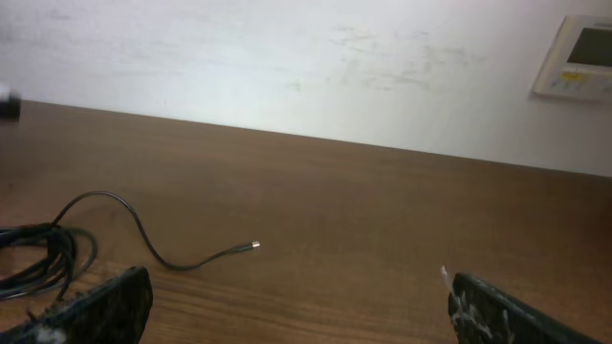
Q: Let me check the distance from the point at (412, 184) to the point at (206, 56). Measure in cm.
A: 44.0
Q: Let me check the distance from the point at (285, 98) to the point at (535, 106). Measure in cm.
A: 46.1
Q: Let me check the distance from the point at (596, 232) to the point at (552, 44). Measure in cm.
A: 30.7
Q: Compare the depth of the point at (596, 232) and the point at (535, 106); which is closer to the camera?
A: point at (596, 232)
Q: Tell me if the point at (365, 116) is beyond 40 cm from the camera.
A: yep
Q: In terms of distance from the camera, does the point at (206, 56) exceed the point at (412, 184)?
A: yep
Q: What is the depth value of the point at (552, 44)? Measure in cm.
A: 51.0
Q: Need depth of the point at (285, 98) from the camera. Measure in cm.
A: 60.7
